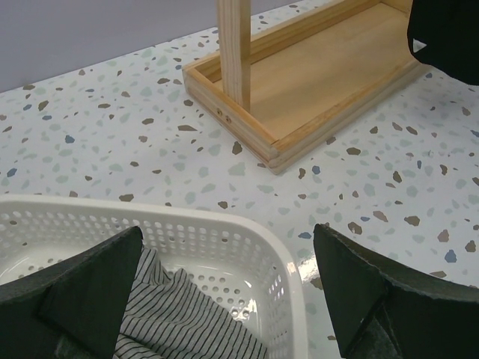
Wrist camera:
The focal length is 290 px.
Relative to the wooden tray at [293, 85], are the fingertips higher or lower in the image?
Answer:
lower
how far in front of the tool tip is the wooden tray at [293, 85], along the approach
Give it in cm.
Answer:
39.6
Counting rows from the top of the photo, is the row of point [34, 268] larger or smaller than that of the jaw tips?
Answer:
larger
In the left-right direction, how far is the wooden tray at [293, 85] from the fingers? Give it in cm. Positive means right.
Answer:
10.0
